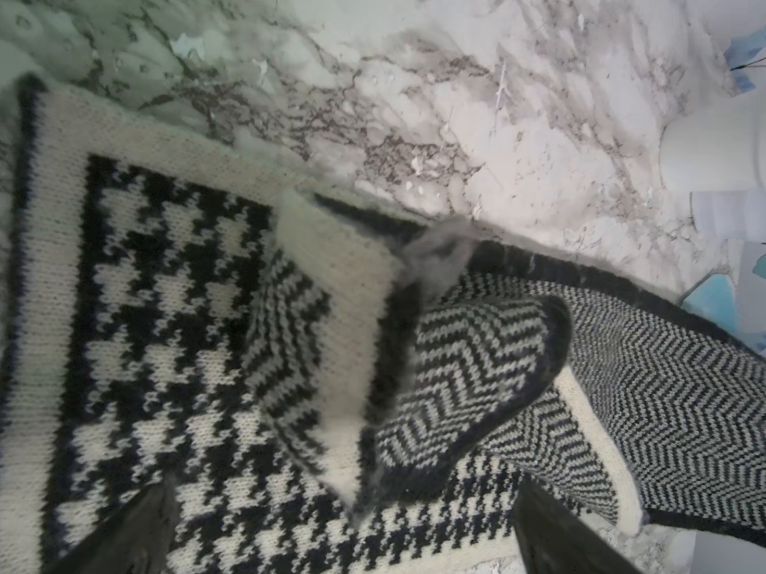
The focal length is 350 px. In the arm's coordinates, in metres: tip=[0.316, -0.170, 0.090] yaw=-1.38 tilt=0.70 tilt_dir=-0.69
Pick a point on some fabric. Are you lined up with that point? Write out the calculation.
Fabric: pixel (151, 264)
Spot straight below the gripper: (251, 415)
Offset right in the image ≈ -0.037 m
Offset up in the image ≈ 0.060 m
Image right, in the arm's axes = (cos(yaw), sin(yaw)) = (cos(-1.38), sin(-1.38)) = (0.190, -0.982)
Image up, in the arm's axes = (-sin(yaw), cos(yaw)) = (0.982, 0.190)
Move = offset right × image right + offset up × image up = -0.037 × (0.190, -0.982) + 0.060 × (0.982, 0.190) = (0.052, 0.048) m
New position = tip + move = (0.316, -0.170) + (0.052, 0.048) = (0.368, -0.122) m
Distance to move = √(0.052² + 0.048²) = 0.071 m
Lined up (within 0.02 m)? 0.071 ≥ 0.02, so no
